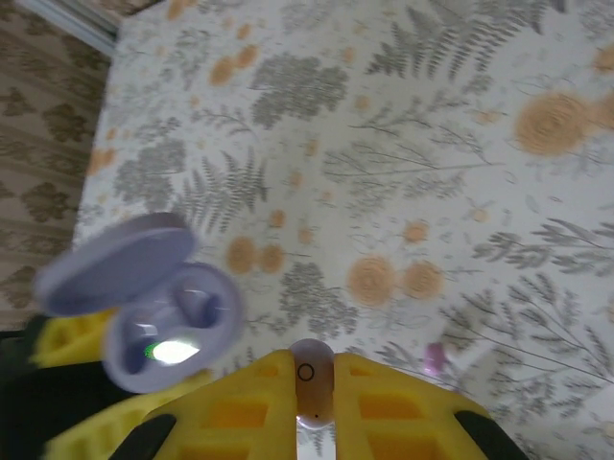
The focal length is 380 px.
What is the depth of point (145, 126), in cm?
53.5
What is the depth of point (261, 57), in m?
0.432
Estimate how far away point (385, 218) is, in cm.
31.3
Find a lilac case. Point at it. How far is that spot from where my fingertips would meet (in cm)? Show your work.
Where the fingertips would meet: pixel (314, 372), depth: about 9.3 cm
Lilac case: pixel (130, 267), depth: about 13.6 cm
Ahead = object depth - fingertip depth = 13.6 - 9.3 = 4.3 cm
Right of the fingertips: about -6.7 cm
Down from the fingertips: about -2.2 cm
Total distance = sqrt(ahead^2 + right^2 + down^2) = sqrt(4.3^2 + (-6.7)^2 + (-2.2)^2) = 8.3 cm
